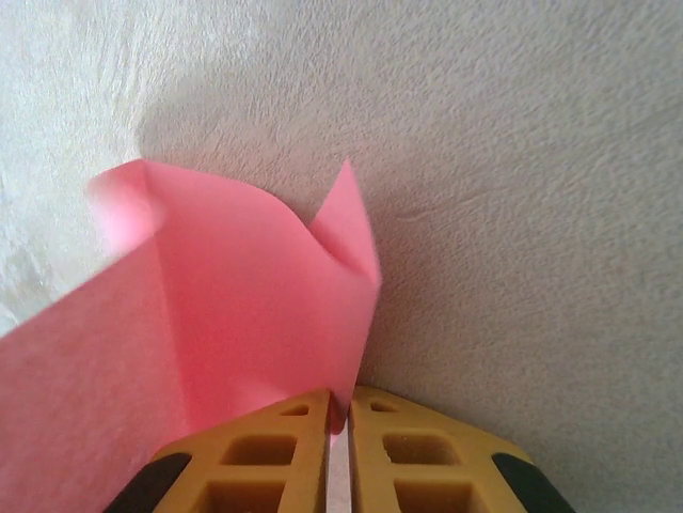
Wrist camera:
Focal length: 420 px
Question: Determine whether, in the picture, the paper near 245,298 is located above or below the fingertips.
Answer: above

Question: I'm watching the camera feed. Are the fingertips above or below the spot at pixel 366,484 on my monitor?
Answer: above

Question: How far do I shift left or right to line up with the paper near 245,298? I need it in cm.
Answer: 2.2 centimeters to the left

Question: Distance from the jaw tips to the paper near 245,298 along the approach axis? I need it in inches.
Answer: 0.5 inches

